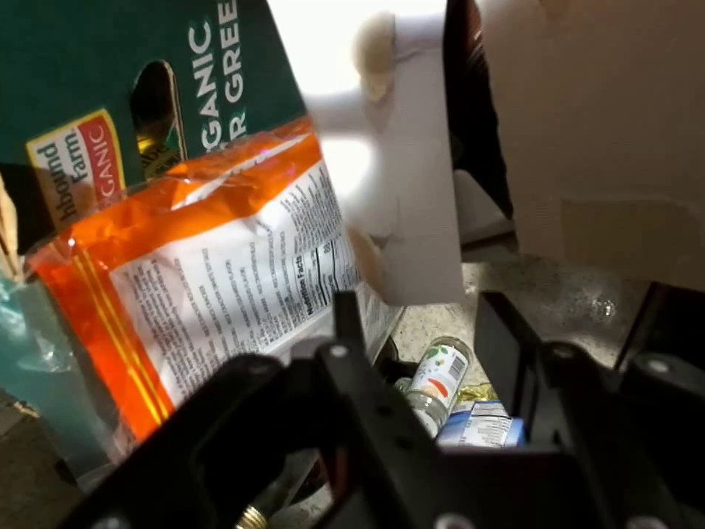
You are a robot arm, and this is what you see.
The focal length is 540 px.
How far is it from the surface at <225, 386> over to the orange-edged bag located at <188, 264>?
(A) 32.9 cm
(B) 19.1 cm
B

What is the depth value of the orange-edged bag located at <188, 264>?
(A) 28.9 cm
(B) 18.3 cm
A

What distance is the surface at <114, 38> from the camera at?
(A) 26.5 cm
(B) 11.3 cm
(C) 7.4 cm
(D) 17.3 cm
A

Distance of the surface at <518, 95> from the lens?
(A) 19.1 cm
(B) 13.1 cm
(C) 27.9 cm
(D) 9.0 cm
B

